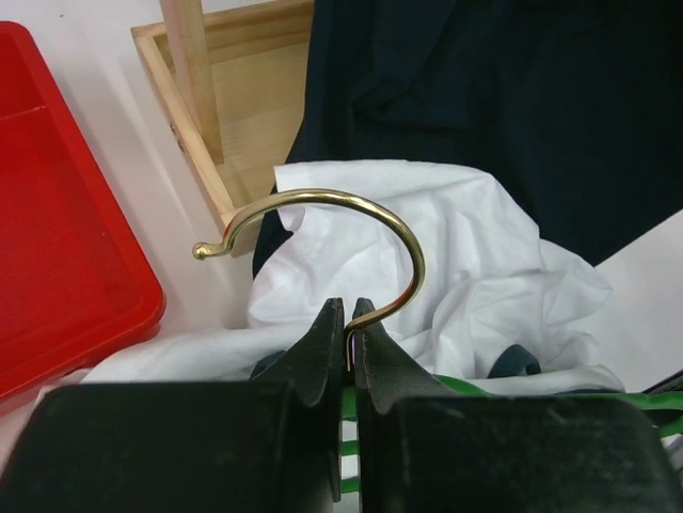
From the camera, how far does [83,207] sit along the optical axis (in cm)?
35.4

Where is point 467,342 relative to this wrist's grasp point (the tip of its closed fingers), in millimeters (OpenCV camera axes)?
(80, 38, 131)

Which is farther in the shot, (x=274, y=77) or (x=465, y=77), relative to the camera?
(x=274, y=77)

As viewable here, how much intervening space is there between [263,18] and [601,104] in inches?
13.17

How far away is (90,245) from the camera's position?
34.1 centimetres

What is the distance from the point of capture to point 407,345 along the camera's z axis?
294 millimetres

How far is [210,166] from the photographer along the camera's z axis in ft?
1.111

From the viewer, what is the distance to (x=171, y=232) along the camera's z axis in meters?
0.364

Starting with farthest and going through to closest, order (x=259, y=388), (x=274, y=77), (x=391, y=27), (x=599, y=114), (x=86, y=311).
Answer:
(x=274, y=77) > (x=86, y=311) > (x=599, y=114) > (x=391, y=27) > (x=259, y=388)

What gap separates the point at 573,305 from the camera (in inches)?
12.85

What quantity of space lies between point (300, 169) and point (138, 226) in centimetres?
18.1

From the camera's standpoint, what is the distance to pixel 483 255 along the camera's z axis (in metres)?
0.292

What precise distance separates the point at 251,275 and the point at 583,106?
0.286m

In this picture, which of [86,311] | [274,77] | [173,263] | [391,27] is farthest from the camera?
[274,77]

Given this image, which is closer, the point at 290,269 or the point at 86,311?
the point at 290,269

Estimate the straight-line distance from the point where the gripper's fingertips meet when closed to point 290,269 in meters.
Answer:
0.147

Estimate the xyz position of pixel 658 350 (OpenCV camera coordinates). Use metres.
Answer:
(0.295, 0.088, 0.390)

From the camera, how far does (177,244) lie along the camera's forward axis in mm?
360

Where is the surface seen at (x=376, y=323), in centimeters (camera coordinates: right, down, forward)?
(0.8, 1.9, 11.9)

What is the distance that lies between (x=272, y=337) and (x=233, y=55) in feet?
1.094

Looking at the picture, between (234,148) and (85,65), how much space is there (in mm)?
188

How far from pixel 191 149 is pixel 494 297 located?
26.4 centimetres

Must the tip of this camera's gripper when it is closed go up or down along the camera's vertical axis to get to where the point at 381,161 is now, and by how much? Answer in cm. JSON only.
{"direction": "up", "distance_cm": 8.3}

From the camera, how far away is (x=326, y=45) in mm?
275

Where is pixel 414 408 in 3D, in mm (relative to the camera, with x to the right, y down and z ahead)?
(5, 12, 33)

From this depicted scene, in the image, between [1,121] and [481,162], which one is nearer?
[481,162]

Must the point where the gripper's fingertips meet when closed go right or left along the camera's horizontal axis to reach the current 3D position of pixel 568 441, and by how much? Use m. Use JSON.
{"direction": "right", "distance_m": 0.016}
